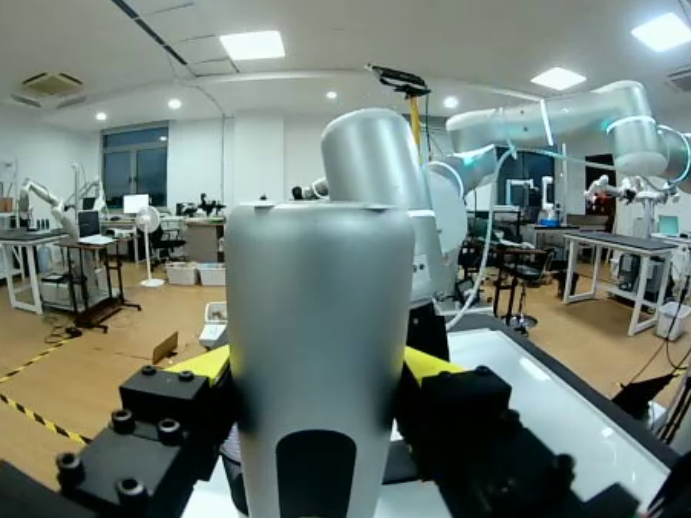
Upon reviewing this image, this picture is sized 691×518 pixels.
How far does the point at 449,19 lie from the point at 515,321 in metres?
2.697

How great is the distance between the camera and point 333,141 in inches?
11.77

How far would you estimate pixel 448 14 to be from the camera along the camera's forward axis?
2.054 metres

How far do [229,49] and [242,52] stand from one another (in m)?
0.169

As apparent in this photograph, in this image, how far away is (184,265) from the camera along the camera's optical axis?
364.0cm

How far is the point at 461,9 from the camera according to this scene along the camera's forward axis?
1.948 meters

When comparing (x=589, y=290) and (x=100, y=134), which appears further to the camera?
(x=100, y=134)

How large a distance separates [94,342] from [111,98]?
10.862 feet

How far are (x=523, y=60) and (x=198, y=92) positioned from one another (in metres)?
4.112

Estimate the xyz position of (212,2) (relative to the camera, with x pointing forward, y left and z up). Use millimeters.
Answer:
(1732, 984, 1945)

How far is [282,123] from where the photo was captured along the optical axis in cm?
478.9

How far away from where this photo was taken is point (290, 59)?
306.9cm

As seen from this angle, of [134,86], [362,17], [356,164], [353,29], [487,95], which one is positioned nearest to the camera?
[356,164]

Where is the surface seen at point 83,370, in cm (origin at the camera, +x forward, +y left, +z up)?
(148.4, 164.6, -76.8)

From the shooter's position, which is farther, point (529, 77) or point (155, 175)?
point (155, 175)

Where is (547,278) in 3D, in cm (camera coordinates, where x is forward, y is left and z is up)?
(387.6, -281.6, -32.0)

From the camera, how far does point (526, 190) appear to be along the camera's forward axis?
16.432 feet

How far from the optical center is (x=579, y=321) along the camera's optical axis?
2.474 metres

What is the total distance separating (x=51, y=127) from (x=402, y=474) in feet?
19.758

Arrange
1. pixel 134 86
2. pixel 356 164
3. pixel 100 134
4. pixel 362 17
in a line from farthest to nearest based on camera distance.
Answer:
pixel 100 134 → pixel 134 86 → pixel 362 17 → pixel 356 164

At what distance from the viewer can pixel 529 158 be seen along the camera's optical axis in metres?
5.079

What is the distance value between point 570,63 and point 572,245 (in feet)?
6.757
